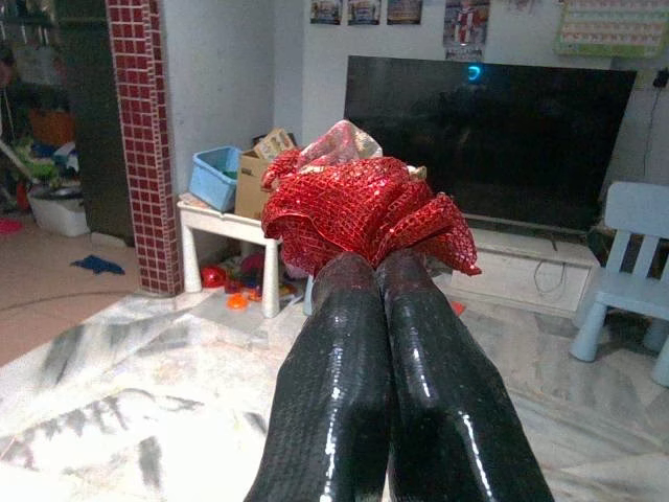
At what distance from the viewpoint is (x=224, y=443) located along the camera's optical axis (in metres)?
1.119

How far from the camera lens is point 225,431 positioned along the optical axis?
1.157 meters

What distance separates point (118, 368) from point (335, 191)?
146.9 cm

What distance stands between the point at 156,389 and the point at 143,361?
0.493ft

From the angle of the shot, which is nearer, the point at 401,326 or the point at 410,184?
the point at 401,326

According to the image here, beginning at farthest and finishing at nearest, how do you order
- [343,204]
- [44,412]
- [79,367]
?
[79,367]
[44,412]
[343,204]

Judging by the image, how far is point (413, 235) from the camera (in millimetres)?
111

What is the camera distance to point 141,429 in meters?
1.139

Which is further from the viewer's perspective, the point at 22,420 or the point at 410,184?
the point at 22,420

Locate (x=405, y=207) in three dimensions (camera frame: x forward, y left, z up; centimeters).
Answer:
(11.2, -1.9, 1.1)

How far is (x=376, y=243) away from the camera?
111 mm

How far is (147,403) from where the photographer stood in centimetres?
122.4

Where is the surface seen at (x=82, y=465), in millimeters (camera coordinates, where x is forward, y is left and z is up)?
(1032, 618, -533)

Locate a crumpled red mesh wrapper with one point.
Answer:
(366, 214)

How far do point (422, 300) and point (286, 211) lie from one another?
0.058 meters

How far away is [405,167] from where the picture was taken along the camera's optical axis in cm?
12.0

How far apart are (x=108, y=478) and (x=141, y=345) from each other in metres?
0.515

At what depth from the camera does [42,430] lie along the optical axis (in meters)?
1.115
